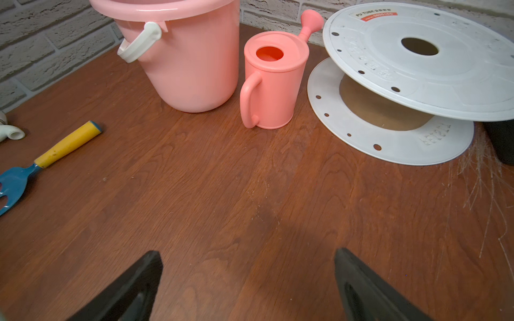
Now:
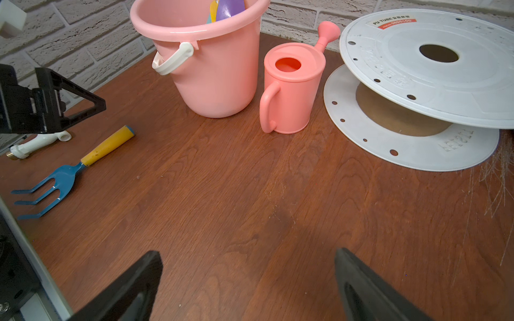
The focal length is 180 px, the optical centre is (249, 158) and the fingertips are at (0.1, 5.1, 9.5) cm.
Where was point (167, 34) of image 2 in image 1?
[130, 12]
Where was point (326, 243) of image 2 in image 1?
[311, 244]
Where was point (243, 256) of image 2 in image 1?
[224, 263]
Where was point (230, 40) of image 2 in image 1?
[206, 24]
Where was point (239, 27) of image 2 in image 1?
[215, 8]
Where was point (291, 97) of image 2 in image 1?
[274, 88]
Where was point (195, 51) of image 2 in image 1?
[164, 34]
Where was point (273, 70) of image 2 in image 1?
[254, 59]
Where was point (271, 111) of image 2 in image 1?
[252, 104]
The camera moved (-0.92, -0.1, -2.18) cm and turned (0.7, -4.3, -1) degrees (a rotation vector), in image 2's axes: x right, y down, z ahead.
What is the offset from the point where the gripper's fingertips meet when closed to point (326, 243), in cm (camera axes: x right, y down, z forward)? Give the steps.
In image 1: (311, 244)
Lens distortion: small
Without the rotation = (311, 244) rotated by (-0.7, 4.3, 1) degrees = (325, 251)
Shift in y = 251 - 243 = 8 px, too small to triangulate
Depth ~ 25.2 cm
Right of the camera ~ 10.8 cm
Down from the camera ~ 11.2 cm
Offset = (right, down, depth) - fingertips = (10.8, 11.2, 25.2) - (0.1, 5.1, 9.5) = (10.7, 6.1, 15.7) cm
Would the fingertips close on that exact spot? no
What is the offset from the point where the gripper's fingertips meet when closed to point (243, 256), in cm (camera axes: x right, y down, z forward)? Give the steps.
In image 1: (224, 263)
Lens distortion: small
Without the rotation = (224, 263) rotated by (-0.7, 4.3, 1) degrees = (236, 265)
Shift in y = 265 - 256 = 9 px, too small to triangulate
Depth ~ 25.3 cm
Right of the camera ~ -0.7 cm
Down from the camera ~ 12.9 cm
Offset = (right, down, depth) - fingertips = (-0.7, 12.9, 25.3) - (0.1, 5.1, 9.5) = (-0.8, 7.8, 15.8) cm
Would the fingertips close on that exact spot? no
